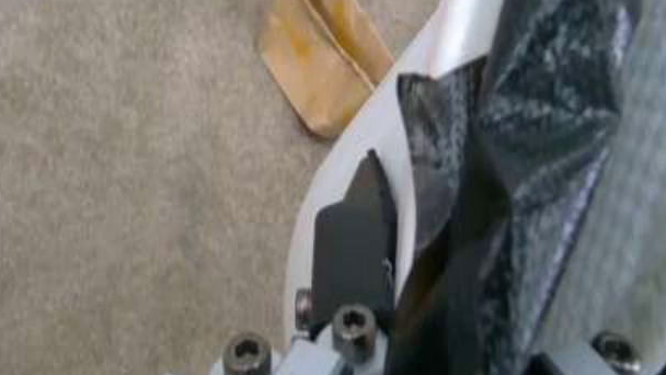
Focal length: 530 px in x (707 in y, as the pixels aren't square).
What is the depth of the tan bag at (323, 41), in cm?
58.6
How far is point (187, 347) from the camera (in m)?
0.439
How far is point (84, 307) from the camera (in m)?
0.416
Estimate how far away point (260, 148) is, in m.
0.564
